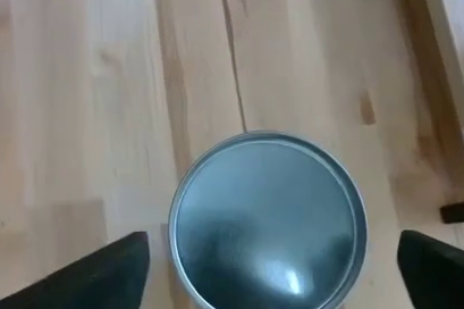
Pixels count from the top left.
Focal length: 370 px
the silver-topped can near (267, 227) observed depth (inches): 5
